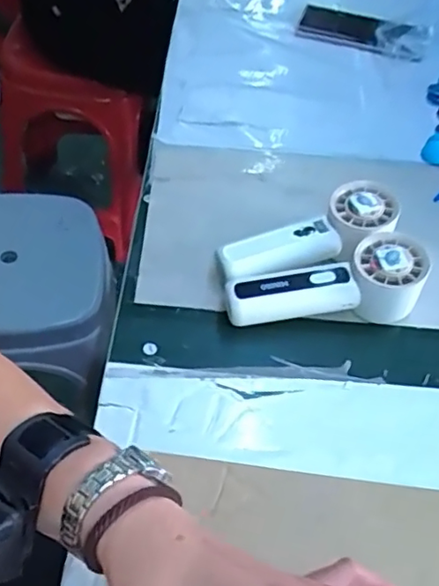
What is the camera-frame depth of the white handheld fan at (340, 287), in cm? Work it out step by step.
Edge pixels: (225, 286), (426, 282)
True size across the view ≈ 16.0 cm
Size in the image = √((426 − 225)² + (286 − 282)²) = 201 px
Focal length ≈ 590 px
Depth = focal length × true size / size in the image = 590 × 16.0 / 201 = 47.0 cm
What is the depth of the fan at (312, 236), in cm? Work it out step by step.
Edge pixels: (224, 281), (393, 195)
True size across the view ≈ 15.8 cm
Size in the image = √((393 − 224)² + (281 − 195)²) = 190 px
Depth = focal length × true size / size in the image = 590 × 15.8 / 190 = 49.1 cm
